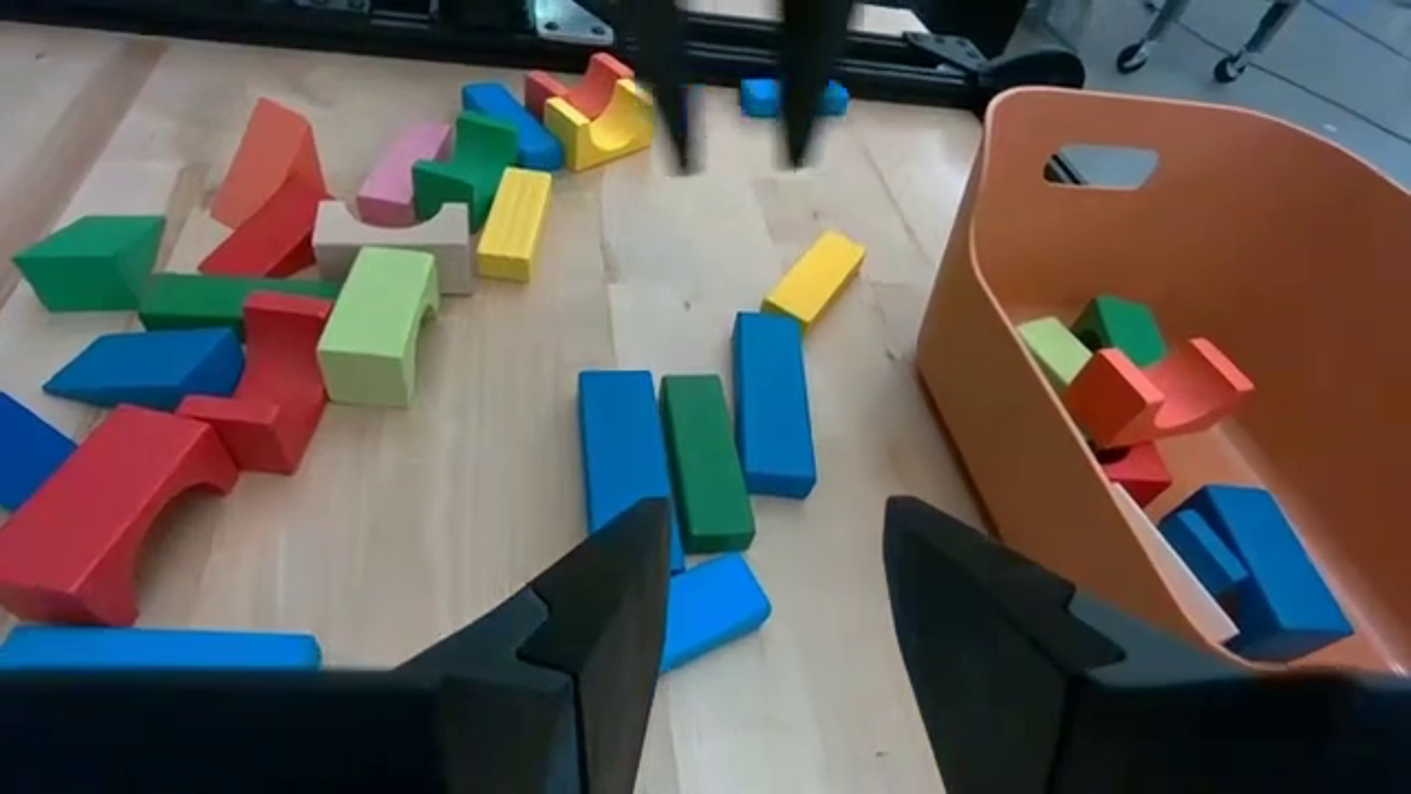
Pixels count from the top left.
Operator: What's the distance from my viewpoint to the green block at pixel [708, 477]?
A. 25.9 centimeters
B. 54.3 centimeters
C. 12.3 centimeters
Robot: A
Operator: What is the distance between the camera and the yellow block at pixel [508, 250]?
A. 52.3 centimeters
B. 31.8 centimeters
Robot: B
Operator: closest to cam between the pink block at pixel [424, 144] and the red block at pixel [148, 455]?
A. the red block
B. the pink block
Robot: A
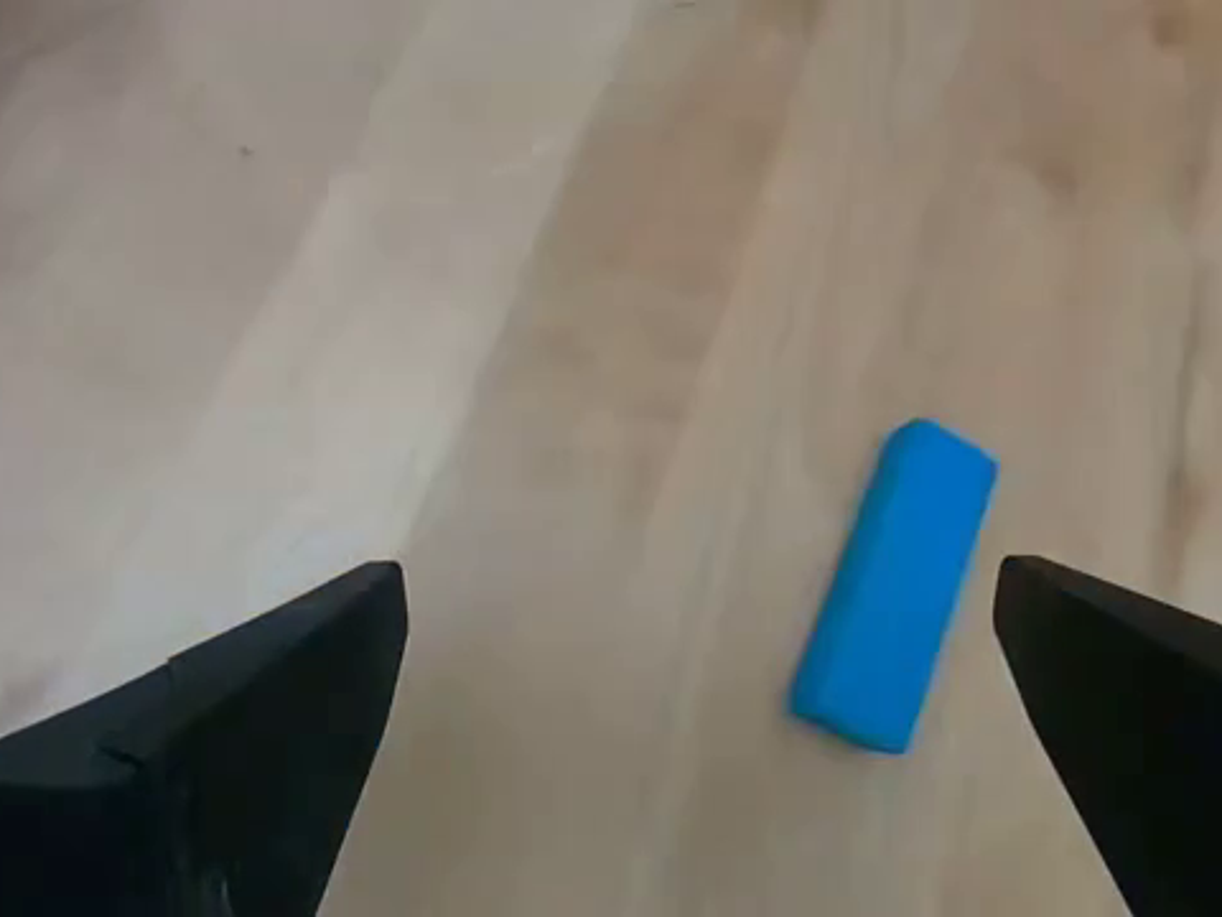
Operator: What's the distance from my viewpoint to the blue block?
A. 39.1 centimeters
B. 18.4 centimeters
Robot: B
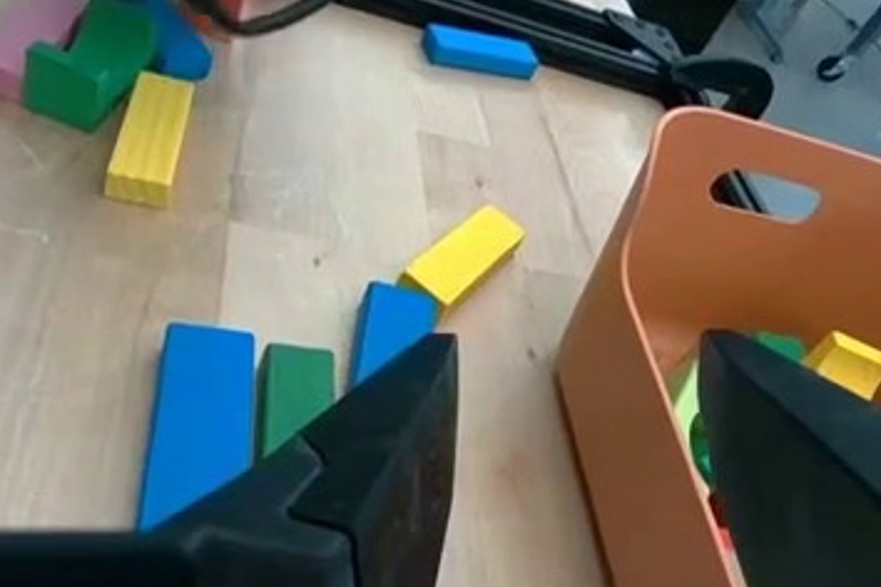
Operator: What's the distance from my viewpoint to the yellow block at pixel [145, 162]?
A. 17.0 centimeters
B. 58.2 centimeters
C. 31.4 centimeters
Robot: C
